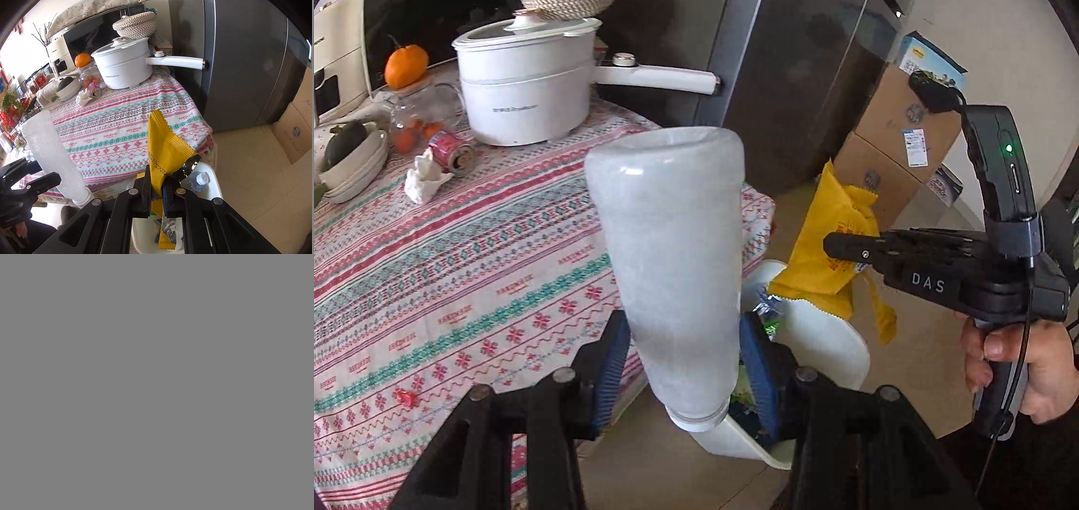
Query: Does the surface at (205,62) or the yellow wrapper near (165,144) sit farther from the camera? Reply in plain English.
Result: My answer is the surface at (205,62).
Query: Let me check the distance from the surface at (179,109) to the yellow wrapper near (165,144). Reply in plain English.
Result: Somewhere around 25.0 cm.
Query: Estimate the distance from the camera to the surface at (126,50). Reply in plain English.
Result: Close to 29.8 cm.
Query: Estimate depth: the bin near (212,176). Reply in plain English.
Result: Somewhere near 26.4 cm.
